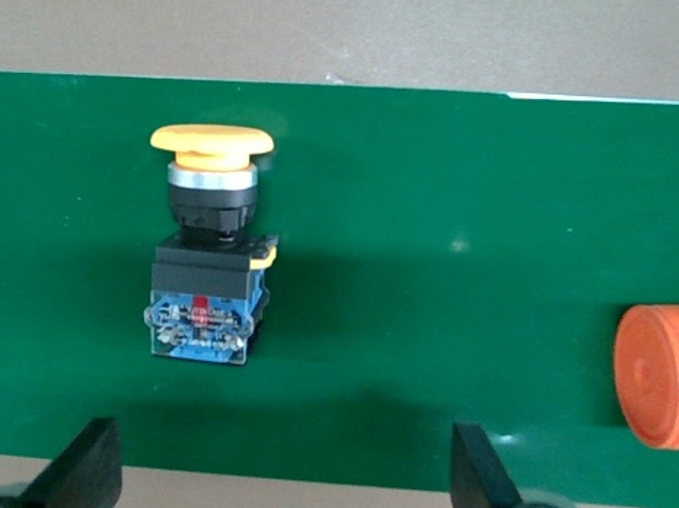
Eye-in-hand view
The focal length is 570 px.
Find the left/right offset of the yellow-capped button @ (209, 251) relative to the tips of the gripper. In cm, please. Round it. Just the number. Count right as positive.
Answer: -3
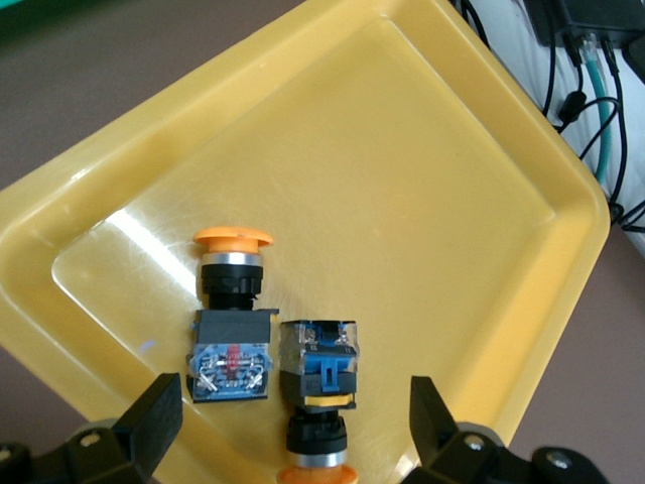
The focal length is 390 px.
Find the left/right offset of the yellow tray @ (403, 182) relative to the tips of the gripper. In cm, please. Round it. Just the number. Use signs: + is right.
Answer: +7
